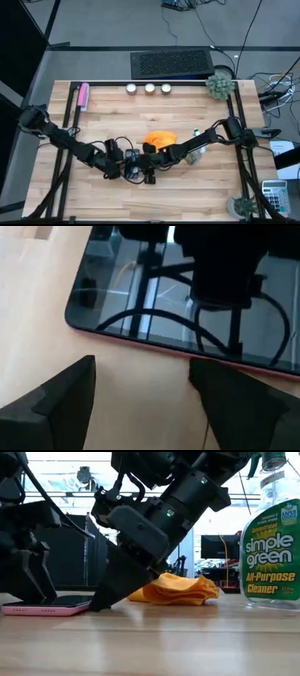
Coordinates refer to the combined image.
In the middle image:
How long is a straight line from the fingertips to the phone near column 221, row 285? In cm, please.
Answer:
5.1
